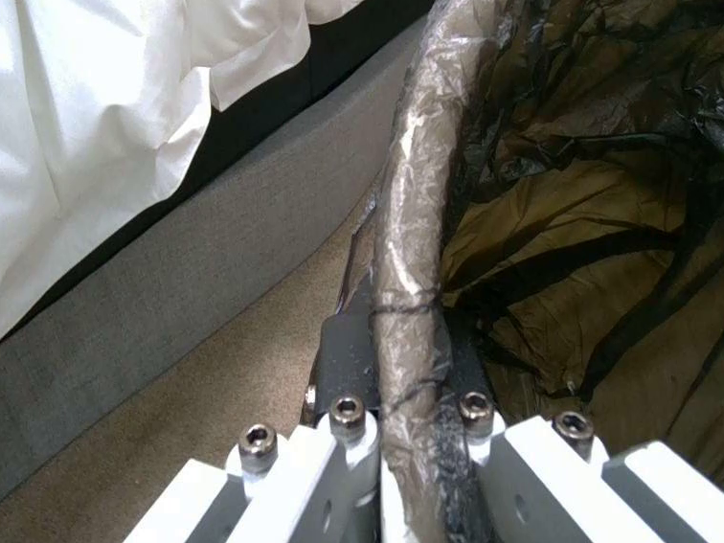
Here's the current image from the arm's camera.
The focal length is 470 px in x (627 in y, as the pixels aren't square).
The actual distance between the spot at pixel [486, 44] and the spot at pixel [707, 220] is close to 14.1cm.
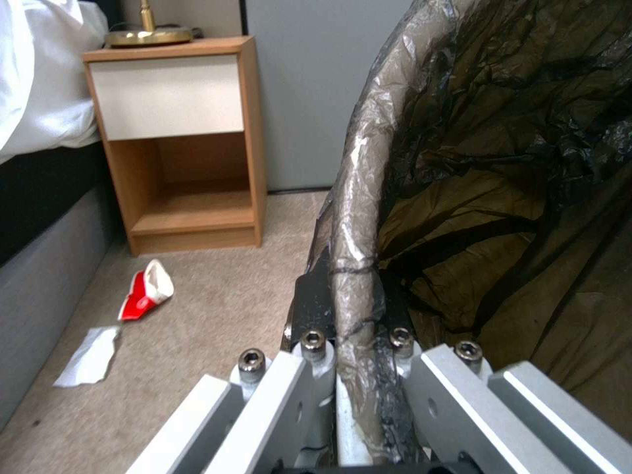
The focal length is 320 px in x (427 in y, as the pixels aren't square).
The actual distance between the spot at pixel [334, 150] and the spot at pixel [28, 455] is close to 101.7cm.
